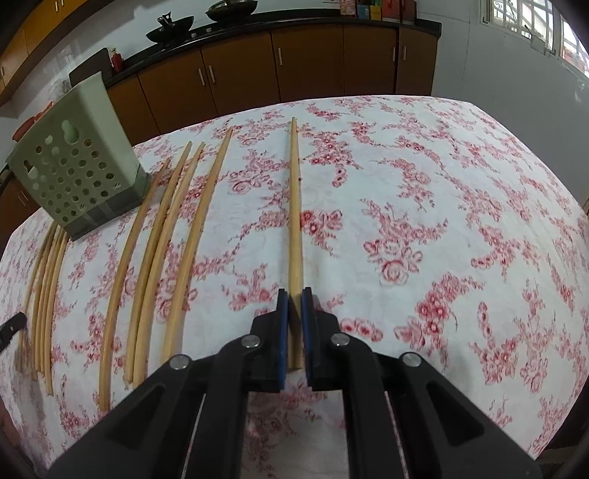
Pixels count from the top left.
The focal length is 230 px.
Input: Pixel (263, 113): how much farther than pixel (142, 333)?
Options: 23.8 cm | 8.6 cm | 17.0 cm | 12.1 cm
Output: 17.0 cm
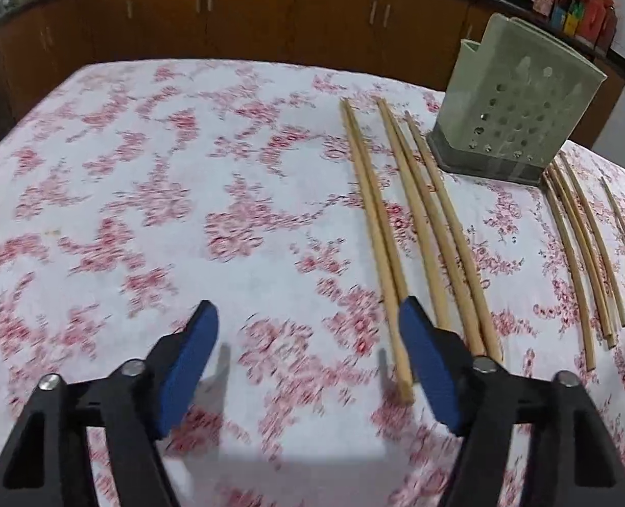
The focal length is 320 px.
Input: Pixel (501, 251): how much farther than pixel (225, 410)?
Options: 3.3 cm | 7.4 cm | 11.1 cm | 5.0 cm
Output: 7.4 cm
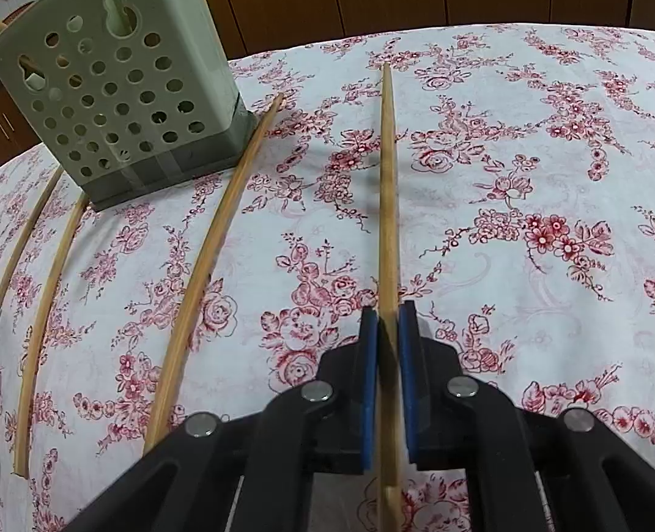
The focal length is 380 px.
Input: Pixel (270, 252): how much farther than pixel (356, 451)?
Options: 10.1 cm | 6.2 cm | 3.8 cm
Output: 10.1 cm
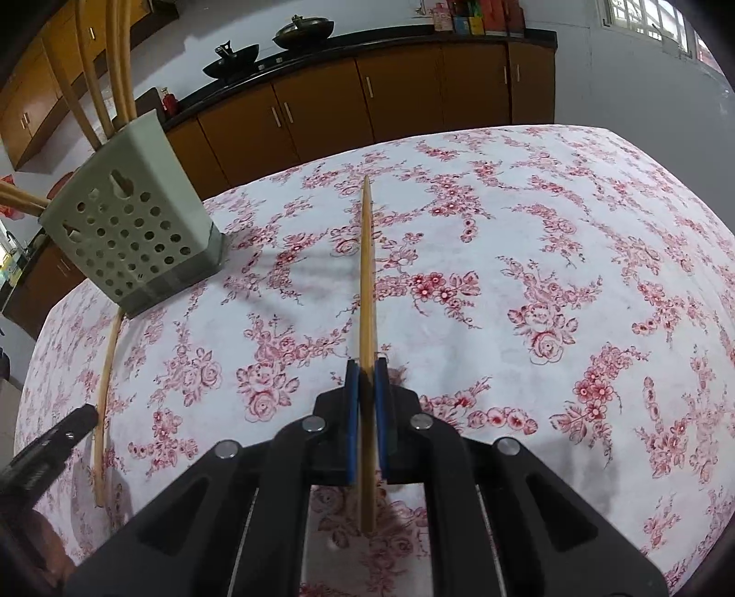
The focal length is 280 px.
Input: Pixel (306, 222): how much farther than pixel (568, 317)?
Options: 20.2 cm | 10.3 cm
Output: 10.3 cm
